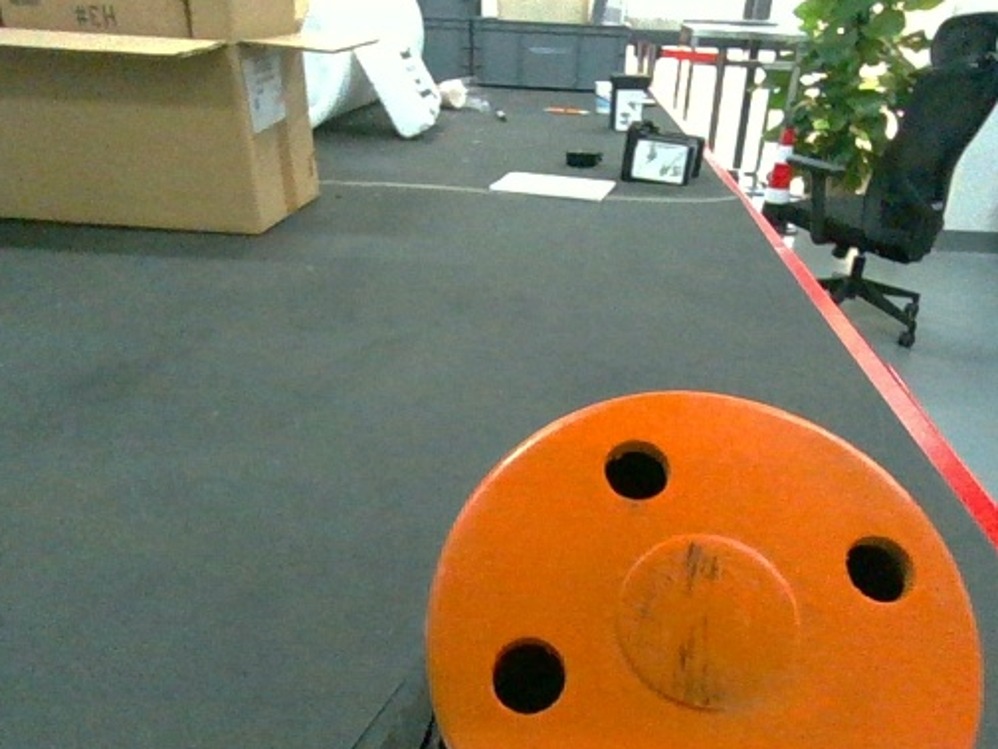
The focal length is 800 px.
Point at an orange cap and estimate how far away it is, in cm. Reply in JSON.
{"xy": [703, 678], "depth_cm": 6.6}
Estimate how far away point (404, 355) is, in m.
0.82
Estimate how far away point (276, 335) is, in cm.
85.0
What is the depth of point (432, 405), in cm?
73.0
